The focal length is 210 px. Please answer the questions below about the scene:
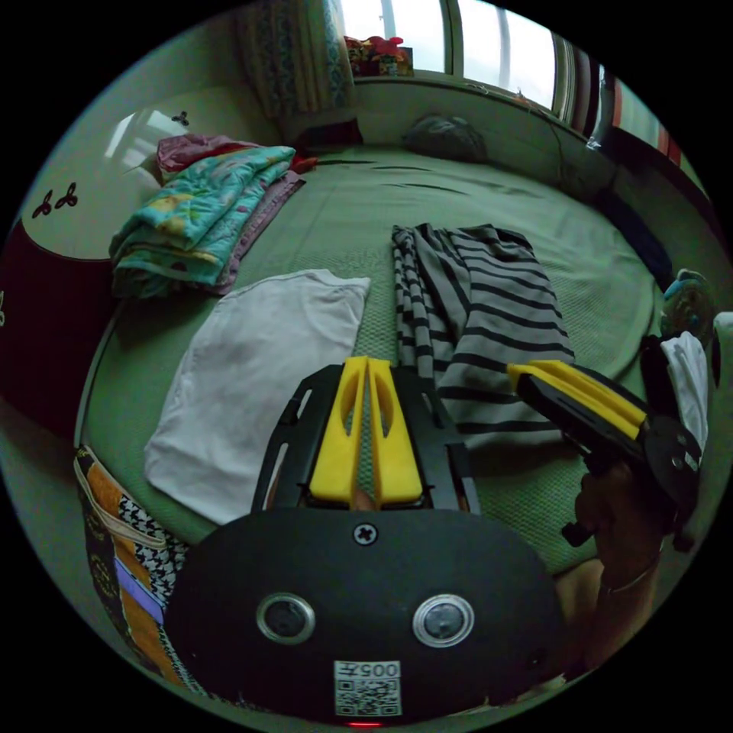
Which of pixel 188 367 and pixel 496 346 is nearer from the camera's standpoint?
pixel 496 346

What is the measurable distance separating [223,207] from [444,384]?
0.474 m

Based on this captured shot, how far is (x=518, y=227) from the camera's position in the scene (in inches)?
14.88

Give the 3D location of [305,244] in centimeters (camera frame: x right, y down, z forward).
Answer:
(-12.5, -25.2, 36.7)

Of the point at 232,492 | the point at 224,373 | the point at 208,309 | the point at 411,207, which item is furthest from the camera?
the point at 411,207

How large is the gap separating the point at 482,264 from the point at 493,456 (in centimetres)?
25.6

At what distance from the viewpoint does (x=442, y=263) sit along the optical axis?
25.7 cm

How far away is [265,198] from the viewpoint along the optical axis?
0.401 m

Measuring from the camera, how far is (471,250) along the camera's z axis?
0.283 meters

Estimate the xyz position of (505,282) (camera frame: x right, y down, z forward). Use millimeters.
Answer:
(189, -125, 246)

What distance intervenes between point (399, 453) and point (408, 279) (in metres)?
0.247

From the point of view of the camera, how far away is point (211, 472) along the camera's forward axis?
20.7 cm

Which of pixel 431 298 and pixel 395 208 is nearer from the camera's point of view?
pixel 431 298

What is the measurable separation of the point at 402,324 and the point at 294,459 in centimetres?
20.3

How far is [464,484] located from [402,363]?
0.564 ft

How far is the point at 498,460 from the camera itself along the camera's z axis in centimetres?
20.2

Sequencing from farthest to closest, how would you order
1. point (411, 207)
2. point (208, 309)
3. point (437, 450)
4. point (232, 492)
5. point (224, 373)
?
point (411, 207)
point (208, 309)
point (224, 373)
point (232, 492)
point (437, 450)

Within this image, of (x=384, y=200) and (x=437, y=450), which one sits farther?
(x=384, y=200)

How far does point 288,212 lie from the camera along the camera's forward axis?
44.5 centimetres

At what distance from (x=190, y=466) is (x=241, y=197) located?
20.45 inches

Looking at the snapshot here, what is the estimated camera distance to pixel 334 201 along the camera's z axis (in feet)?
1.466

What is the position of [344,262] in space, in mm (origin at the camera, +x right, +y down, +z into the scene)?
(-42, -187, 334)

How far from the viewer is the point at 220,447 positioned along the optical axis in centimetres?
22.1
